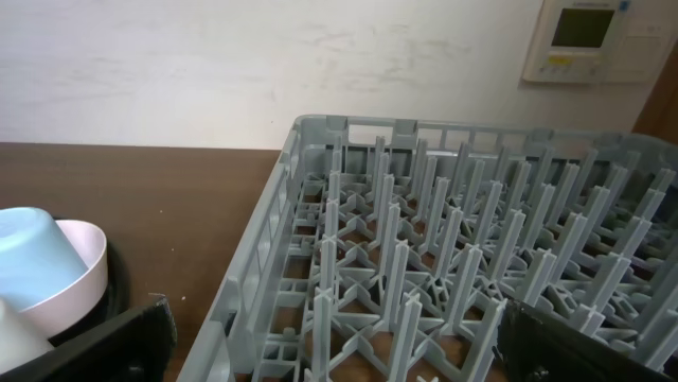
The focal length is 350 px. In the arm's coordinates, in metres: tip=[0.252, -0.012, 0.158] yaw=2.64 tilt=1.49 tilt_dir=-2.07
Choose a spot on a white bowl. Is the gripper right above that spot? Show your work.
White bowl: pixel (57, 312)
Going straight down, the gripper lands: below the picture
Offset right in the picture: about -0.216 m
Offset up in the picture: about 0.120 m
Picture right, in the arm's axes = (cos(yaw), sin(yaw)) = (cos(2.64), sin(2.64)) = (-0.877, 0.481)
Picture up, in the arm's axes = (-sin(yaw), cos(yaw)) = (-0.481, -0.877)
Move = offset right * picture right + offset up * picture up = -0.216 * (-0.877, 0.481) + 0.120 * (-0.481, -0.877) = (0.132, -0.209) m
Target = tip + move = (0.252, -0.012) + (0.132, -0.209) = (0.384, -0.221) m
Length of the move = sqrt(0.132^2 + (-0.209)^2) = 0.247 m
Lined up (within 0.02 m)? 0.247 >= 0.02, so no
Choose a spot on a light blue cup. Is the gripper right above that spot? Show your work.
Light blue cup: pixel (43, 265)
Going straight down, the gripper lands: below the picture
Offset right in the picture: about -0.225 m
Offset up in the picture: about 0.134 m
Picture right, in the arm's axes = (cos(yaw), sin(yaw)) = (cos(2.64), sin(2.64)) = (-0.877, 0.481)
Picture up, in the arm's axes = (-sin(yaw), cos(yaw)) = (-0.481, -0.877)
Move = offset right * picture right + offset up * picture up = -0.225 * (-0.877, 0.481) + 0.134 * (-0.481, -0.877) = (0.133, -0.226) m
Target = tip + move = (0.252, -0.012) + (0.133, -0.226) = (0.385, -0.238) m
Length of the move = sqrt(0.133^2 + (-0.226)^2) = 0.262 m
Lined up (within 0.02 m)? 0.262 >= 0.02, so no
